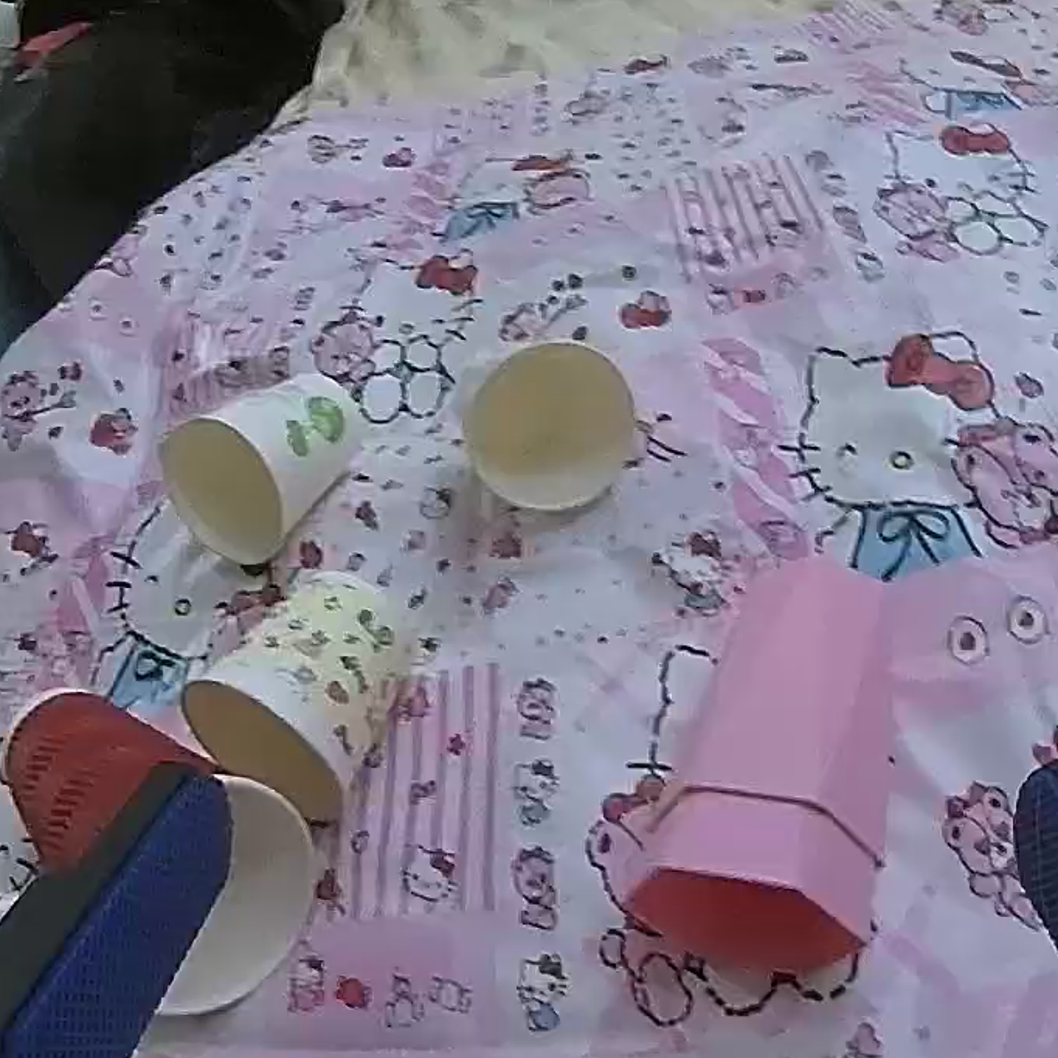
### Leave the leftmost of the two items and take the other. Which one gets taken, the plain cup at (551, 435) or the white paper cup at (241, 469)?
The plain cup.

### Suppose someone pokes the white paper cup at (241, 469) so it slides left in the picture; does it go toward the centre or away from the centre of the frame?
Away from the centre.

